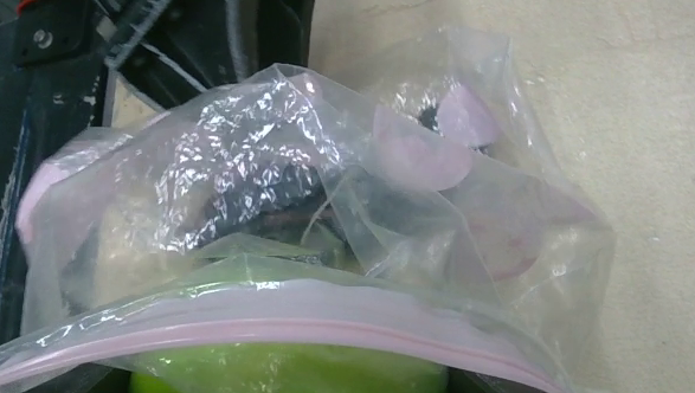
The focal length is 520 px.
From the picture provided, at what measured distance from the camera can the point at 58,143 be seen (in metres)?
0.341

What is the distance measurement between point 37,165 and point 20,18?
13.1cm

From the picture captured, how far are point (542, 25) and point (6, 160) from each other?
355mm

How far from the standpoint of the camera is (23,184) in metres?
0.337

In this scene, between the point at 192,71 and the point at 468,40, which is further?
the point at 468,40

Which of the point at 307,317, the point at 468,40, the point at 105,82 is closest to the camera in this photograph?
the point at 307,317

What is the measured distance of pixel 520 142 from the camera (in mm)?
249

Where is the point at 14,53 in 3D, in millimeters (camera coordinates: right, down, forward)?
(-254, -110, 372)

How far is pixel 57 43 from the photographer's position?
361 mm

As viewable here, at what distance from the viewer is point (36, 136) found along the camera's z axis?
348 millimetres

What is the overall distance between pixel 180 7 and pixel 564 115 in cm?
17.7

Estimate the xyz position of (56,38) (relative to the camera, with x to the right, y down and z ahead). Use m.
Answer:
(-0.215, -0.117, 0.363)

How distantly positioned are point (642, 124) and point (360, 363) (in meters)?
0.201

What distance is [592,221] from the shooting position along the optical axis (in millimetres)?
228

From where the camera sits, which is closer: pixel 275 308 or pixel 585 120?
pixel 275 308

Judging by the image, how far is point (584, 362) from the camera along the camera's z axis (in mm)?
215

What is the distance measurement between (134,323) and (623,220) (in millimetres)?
209

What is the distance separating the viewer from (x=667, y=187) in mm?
227

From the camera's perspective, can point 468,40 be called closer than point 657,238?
No

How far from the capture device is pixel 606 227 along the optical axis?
0.228m

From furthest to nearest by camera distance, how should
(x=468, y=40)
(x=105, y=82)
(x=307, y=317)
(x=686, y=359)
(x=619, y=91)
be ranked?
(x=105, y=82) > (x=468, y=40) > (x=619, y=91) > (x=686, y=359) > (x=307, y=317)

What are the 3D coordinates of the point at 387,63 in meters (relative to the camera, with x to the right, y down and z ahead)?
(0.021, -0.071, 0.283)
